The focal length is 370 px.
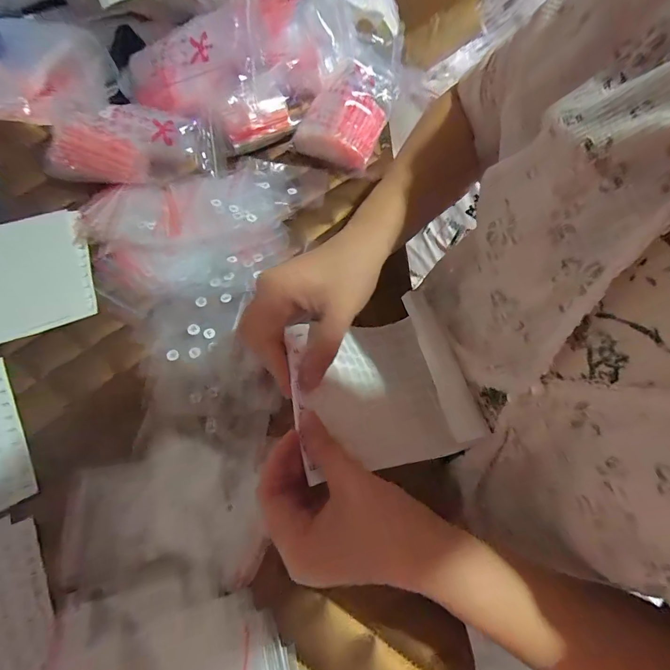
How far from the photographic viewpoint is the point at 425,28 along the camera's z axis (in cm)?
102.0

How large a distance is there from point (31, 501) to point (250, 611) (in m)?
0.183

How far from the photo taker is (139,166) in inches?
14.67

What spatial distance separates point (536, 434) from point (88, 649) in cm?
32.2

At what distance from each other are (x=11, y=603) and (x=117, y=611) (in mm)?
68

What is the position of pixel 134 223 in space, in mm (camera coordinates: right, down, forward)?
(-196, -109, 360)

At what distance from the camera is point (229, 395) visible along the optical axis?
0.313m

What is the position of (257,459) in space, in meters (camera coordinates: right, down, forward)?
(-0.062, 0.100, 0.295)

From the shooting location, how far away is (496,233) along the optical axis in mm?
222

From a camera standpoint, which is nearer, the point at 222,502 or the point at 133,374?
the point at 222,502

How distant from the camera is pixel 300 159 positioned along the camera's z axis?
0.424 metres

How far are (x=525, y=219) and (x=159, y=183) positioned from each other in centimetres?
35.3

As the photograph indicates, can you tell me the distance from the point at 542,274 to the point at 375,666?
275mm

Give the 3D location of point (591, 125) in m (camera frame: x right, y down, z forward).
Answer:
(0.116, -0.095, 0.167)

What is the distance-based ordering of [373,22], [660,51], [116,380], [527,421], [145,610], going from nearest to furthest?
[660,51], [527,421], [145,610], [116,380], [373,22]

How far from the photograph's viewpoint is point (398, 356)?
12.90 inches

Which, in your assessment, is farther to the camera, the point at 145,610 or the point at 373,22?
the point at 373,22

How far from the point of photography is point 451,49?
1.069 m

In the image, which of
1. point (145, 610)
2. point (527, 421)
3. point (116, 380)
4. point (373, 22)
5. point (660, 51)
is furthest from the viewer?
point (373, 22)

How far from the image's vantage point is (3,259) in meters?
0.380

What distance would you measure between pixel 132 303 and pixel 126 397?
91 millimetres

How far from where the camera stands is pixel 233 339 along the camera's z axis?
331 millimetres

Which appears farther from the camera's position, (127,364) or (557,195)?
(127,364)
